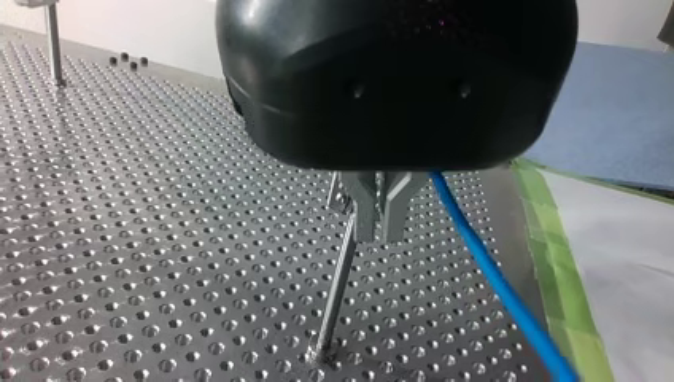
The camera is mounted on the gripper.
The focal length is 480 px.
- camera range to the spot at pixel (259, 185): 46 centimeters
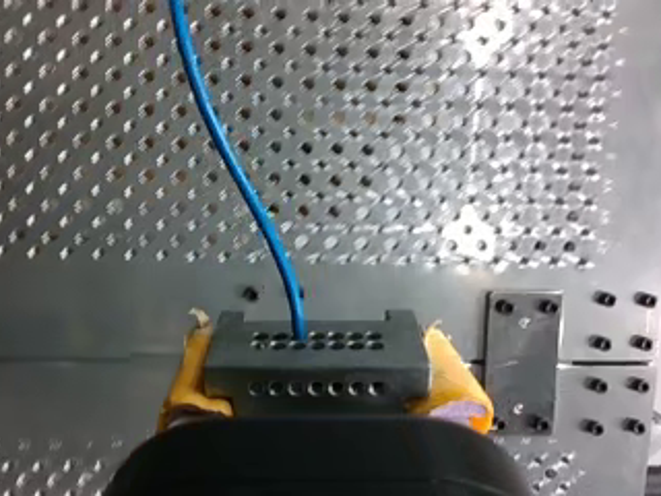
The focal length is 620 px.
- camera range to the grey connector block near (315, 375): 11 centimeters
